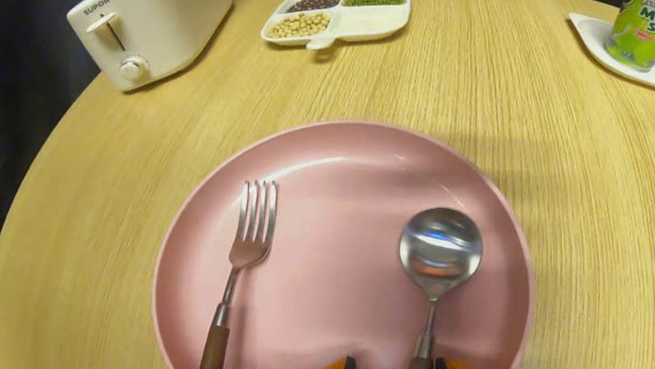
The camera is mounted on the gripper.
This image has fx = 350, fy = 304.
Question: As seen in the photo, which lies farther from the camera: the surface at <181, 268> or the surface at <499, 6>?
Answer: surface at <499, 6>

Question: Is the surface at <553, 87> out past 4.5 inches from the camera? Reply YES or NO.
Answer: YES.

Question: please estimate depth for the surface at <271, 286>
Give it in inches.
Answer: 7.8

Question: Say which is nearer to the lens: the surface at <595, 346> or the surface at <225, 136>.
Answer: surface at <595, 346>

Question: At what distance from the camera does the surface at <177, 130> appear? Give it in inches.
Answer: 12.3

